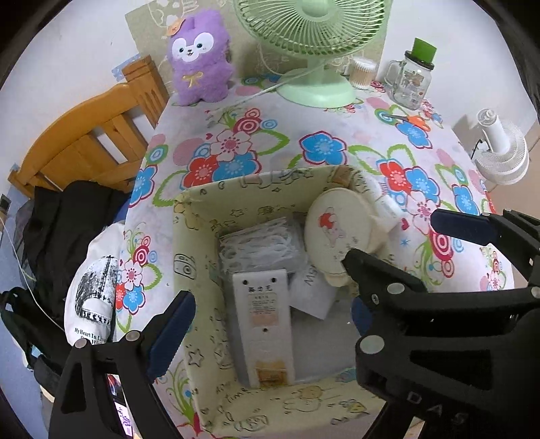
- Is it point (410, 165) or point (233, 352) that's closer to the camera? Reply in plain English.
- Measured from the camera, the closer of point (410, 165) and point (233, 352) is point (233, 352).
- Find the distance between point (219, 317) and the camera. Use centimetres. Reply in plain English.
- The photo places point (219, 317) at a depth of 17.4 centimeters.
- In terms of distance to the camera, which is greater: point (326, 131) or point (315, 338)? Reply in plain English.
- Between point (315, 338) and point (326, 131), the one that lies farther from the camera is point (326, 131).
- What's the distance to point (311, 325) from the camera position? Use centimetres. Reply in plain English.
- The distance from the camera to point (311, 325) is 20.6 centimeters.
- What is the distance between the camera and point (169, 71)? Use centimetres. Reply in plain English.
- The camera is separated from point (169, 71) by 34.2 centimeters.
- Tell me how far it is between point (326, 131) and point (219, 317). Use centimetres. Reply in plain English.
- Measured in 3D, the distance from point (326, 131) to point (219, 317) is 31.7 centimeters.
